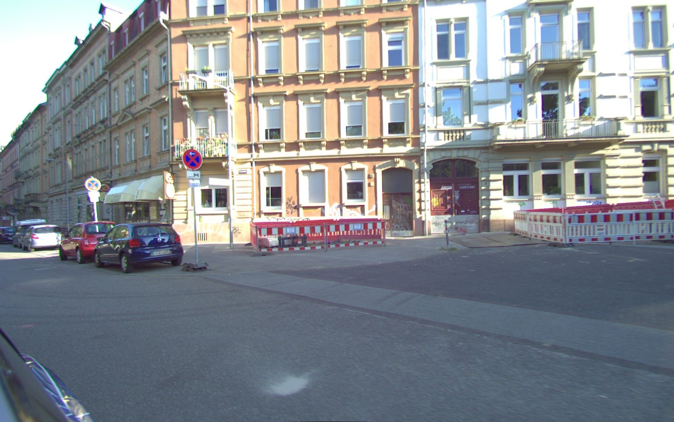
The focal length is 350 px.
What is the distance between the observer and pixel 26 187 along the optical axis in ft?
167

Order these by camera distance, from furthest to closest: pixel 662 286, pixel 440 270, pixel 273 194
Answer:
pixel 273 194
pixel 440 270
pixel 662 286

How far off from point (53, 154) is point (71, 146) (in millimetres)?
7927

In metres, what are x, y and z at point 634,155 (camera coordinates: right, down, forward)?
(14.58, -2.51, 16.85)

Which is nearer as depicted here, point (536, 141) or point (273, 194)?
point (536, 141)

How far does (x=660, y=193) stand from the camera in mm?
17006

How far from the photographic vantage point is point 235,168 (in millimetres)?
18783

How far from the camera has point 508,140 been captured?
17.2 m

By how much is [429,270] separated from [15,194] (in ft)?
244

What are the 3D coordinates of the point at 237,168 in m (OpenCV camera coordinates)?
(-5.03, -2.14, 18.78)

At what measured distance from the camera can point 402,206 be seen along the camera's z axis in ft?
60.0

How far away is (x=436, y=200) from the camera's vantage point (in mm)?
18083

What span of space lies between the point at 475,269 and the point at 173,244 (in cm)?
866

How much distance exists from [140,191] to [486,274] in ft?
59.5

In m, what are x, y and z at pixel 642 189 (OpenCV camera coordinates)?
(14.94, -0.94, 16.81)

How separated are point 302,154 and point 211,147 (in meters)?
4.91

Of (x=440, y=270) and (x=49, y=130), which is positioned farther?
(x=49, y=130)

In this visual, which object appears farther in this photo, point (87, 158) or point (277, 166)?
point (87, 158)

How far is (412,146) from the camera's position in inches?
708

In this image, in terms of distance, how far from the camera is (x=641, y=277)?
22.2 ft

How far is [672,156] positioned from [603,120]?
3.68m

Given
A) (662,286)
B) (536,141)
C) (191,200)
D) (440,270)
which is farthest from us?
(191,200)

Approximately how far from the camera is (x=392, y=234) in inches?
716
